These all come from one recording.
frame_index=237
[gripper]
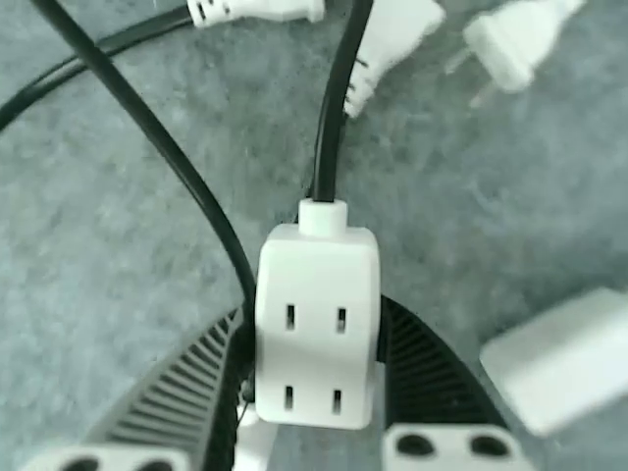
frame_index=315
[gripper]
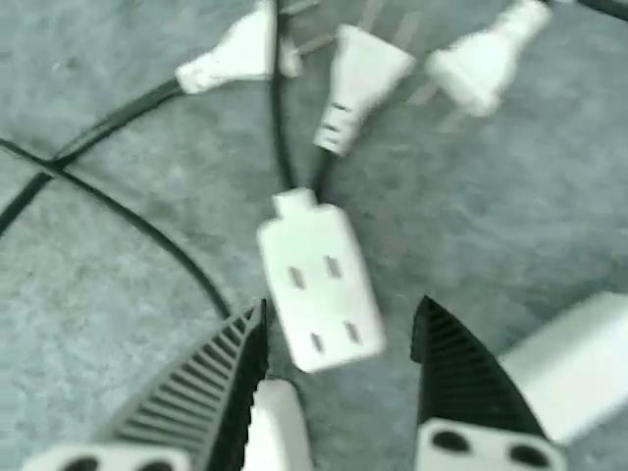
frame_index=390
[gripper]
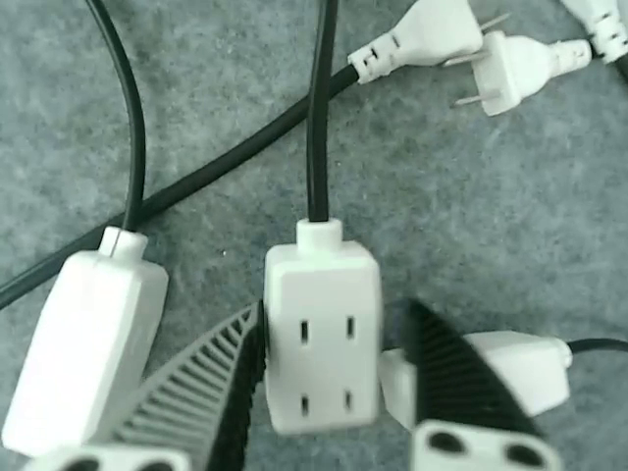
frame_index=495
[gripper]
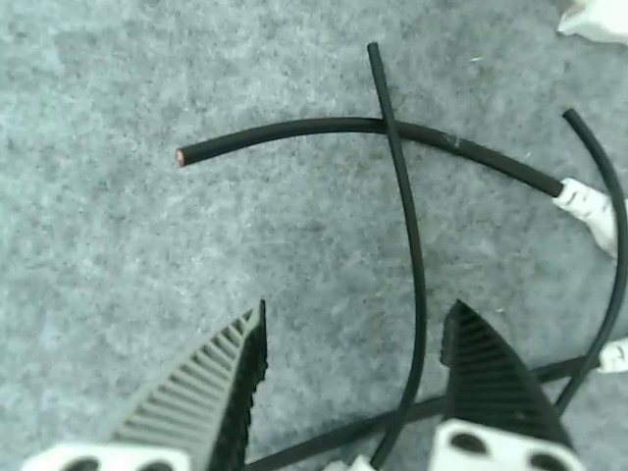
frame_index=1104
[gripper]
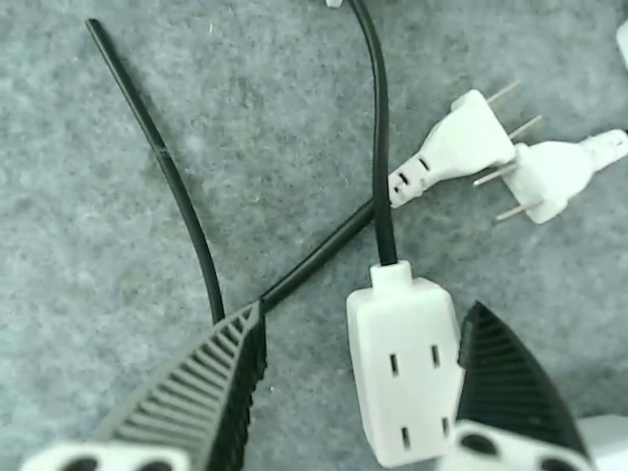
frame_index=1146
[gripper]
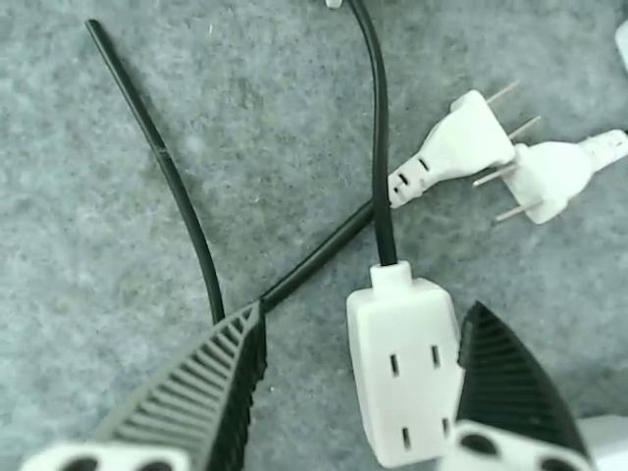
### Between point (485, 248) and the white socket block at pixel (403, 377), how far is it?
Approx. 2.0 inches.

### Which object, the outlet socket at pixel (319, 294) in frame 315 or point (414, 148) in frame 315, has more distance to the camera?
Point (414, 148) in frame 315.

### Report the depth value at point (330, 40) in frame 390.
Approx. 4.5 inches.

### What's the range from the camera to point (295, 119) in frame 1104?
Approx. 5.4 inches.

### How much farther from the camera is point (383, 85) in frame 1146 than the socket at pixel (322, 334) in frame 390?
1.1 inches.

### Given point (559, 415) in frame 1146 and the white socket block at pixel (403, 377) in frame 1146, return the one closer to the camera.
Point (559, 415) in frame 1146.

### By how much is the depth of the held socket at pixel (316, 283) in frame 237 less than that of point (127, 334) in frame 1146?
1.1 inches.

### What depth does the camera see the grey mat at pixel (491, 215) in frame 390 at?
Approx. 6.0 inches.

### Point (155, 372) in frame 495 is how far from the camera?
Approx. 5.4 inches.

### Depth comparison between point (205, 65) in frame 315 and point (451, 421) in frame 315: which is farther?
Point (205, 65) in frame 315.

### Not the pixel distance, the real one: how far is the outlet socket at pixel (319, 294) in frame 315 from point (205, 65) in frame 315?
Approx. 3.4 inches.

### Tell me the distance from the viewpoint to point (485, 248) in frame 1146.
Approx. 5.7 inches.

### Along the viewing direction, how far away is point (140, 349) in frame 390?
Approx. 4.7 inches.

